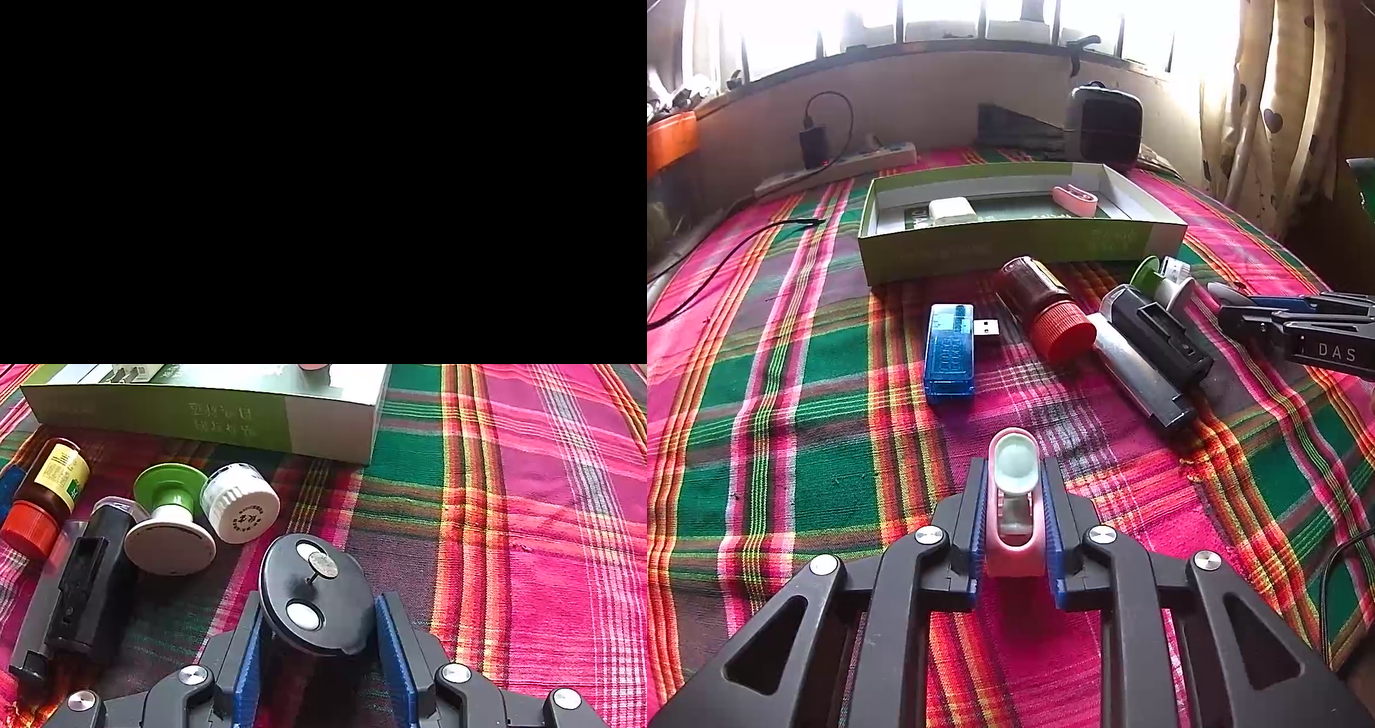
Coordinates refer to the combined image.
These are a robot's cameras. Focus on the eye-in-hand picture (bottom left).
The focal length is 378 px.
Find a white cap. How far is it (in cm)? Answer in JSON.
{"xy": [239, 502], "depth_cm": 13.3}
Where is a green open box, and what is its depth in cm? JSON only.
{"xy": [224, 417], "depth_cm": 17.3}
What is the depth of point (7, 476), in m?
0.167
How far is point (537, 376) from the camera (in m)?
0.229
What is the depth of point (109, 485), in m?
0.176
